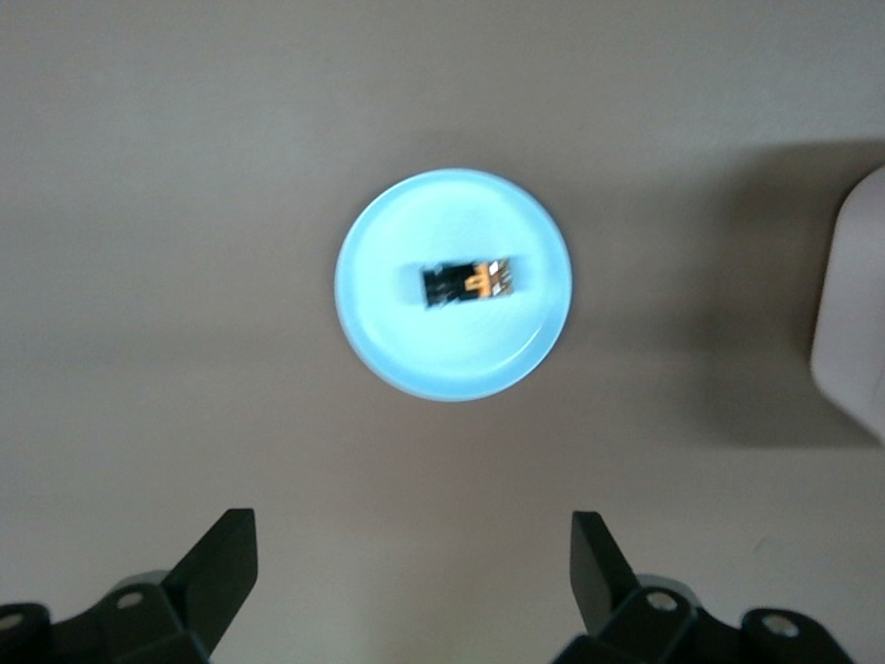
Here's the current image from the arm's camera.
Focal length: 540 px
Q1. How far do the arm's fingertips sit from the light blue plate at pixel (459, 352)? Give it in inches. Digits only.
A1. 11.8

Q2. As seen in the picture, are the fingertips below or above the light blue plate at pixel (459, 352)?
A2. below

